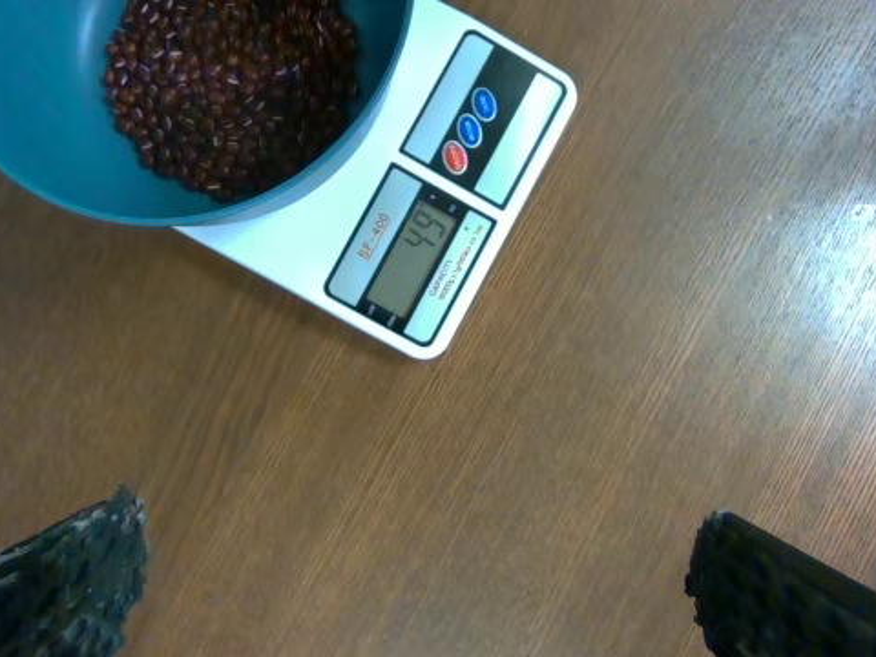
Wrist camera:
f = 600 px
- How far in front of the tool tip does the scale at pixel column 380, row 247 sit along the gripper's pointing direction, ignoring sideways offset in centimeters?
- 19.0 cm
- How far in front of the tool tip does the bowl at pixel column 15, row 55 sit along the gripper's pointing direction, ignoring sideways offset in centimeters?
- 17.9 cm
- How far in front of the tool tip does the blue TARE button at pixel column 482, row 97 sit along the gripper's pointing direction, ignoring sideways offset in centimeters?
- 22.5 cm
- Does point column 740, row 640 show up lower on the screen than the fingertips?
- yes
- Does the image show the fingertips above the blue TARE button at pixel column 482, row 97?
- no
